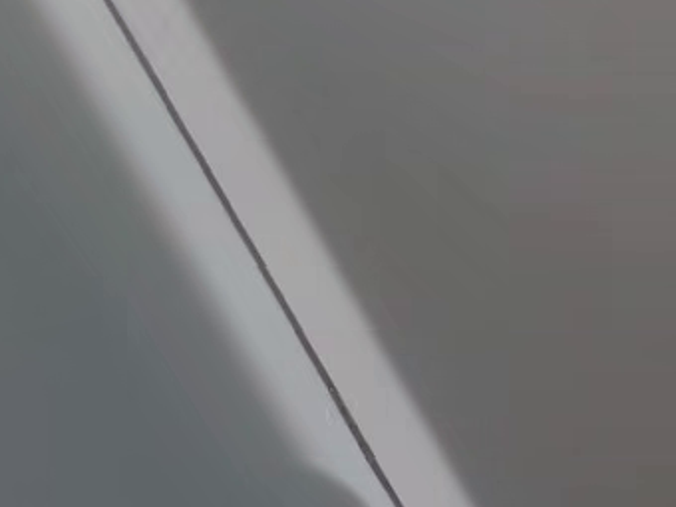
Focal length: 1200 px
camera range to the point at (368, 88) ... 44.1 centimeters
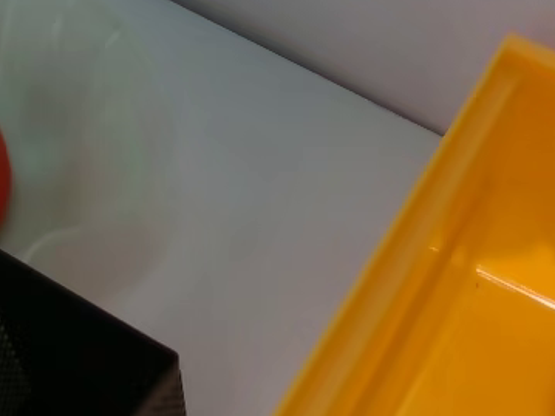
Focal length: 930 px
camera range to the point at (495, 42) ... 37.6 centimeters
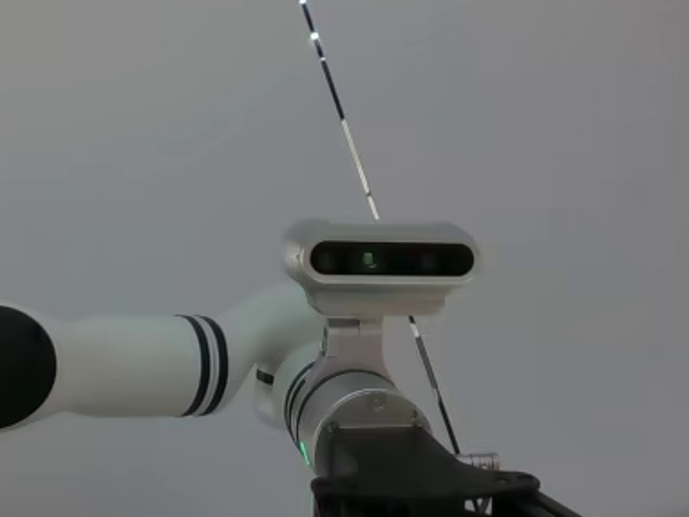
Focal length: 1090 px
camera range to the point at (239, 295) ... 89.9 centimeters
